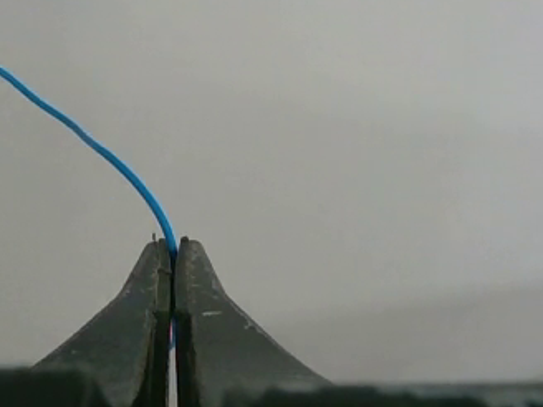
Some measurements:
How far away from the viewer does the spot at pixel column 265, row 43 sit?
33.9 centimeters.
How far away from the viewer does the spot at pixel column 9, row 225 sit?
40.4 centimeters.
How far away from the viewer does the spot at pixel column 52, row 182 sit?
38.2 centimeters.
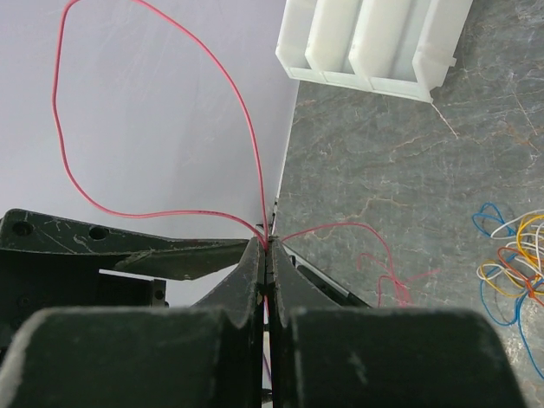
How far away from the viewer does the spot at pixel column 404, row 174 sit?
51.6 centimeters.
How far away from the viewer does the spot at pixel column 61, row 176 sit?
65.1 centimeters.
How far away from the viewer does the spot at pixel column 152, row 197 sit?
75.1 centimeters.
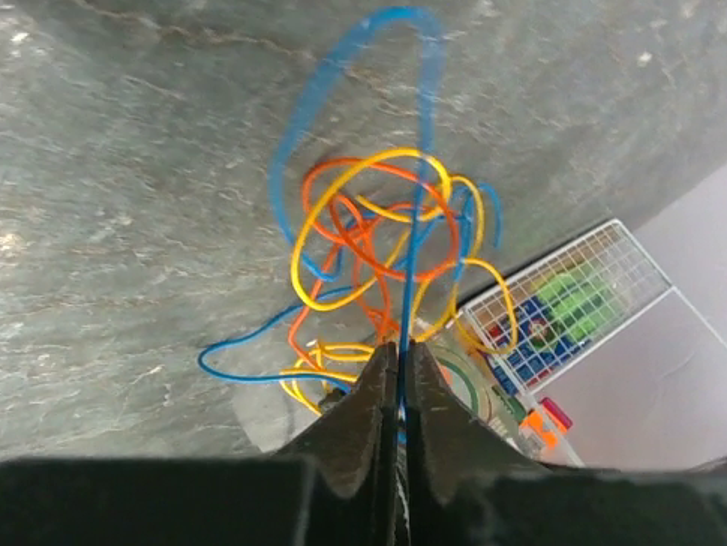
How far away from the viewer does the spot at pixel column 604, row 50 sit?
21.3 centimeters.
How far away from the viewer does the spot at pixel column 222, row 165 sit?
14.4 centimeters.
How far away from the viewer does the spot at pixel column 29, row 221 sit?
12.4 centimeters.
